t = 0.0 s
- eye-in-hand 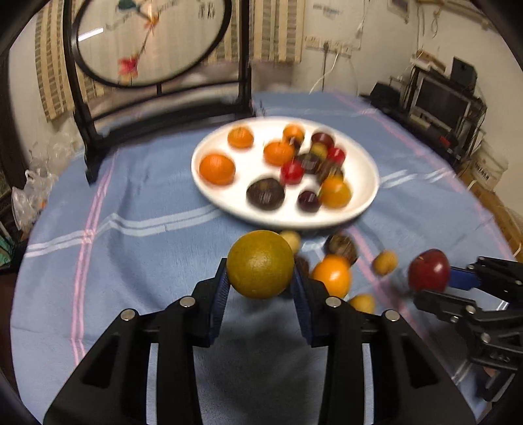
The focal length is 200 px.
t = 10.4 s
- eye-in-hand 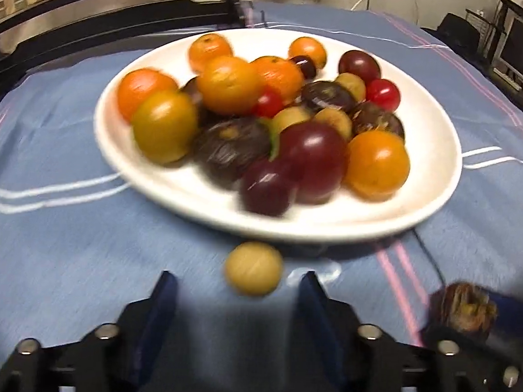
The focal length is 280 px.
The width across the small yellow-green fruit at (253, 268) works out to 2.5 cm.
